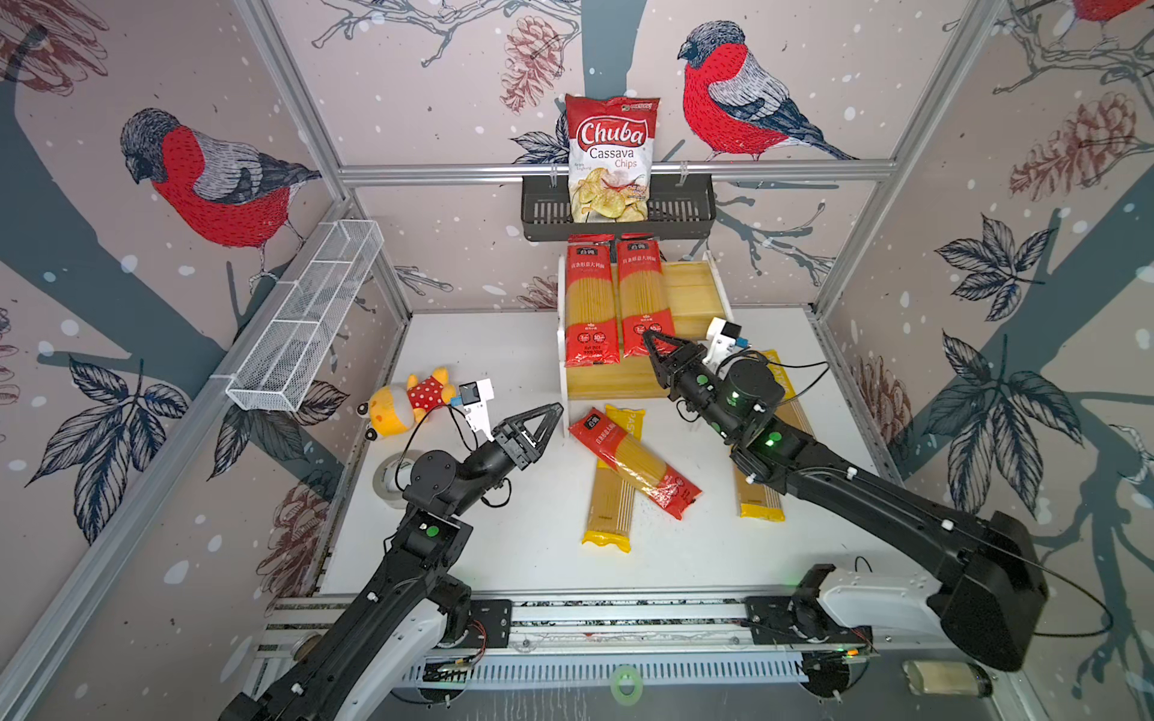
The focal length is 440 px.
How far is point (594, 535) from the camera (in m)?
0.822
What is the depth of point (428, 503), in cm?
52.0
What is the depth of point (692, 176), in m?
0.919
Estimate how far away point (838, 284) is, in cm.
119.9
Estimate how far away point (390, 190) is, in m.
1.000
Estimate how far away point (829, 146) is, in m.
0.937
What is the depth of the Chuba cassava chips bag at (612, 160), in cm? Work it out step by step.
Actual size ≈ 24.1 cm
Opposite edges: (612, 96), (612, 223)
Apparent size = 223 − 96 = 127 px
Depth = focal length × actual size / apparent size = 440 × 24.1 / 127 = 83.5 cm
